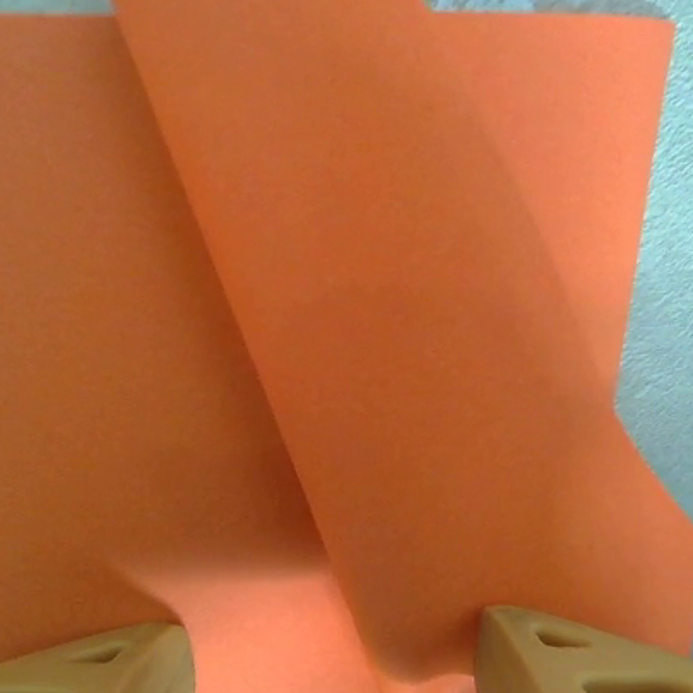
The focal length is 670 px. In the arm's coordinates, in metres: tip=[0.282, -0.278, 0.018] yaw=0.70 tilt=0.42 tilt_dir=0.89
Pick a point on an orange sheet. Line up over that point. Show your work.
Orange sheet: at (408, 185)
Spot straight below the gripper: (311, 625)
Gap right in the picture ≈ 0.010 m
Gap up in the picture ≈ 0.061 m
Picture right, in the arm's axes = (cos(yaw), sin(yaw)) = (cos(0.70), sin(0.70)) = (0.765, 0.644)
Picture up, in the arm's axes = (-sin(yaw), cos(yaw)) = (-0.644, 0.765)
Move = gap right × picture right + gap up × picture up = 0.010 × (0.765, 0.644) + 0.061 × (-0.644, 0.765) = (-0.032, 0.053) m
Target = tip + move = (0.282, -0.278) + (-0.032, 0.053) = (0.250, -0.225) m
Length of the move = √((-0.032)² + 0.053²) = 0.062 m
Already lined up (within 0.02 m)? 0.062 ≥ 0.02, so no
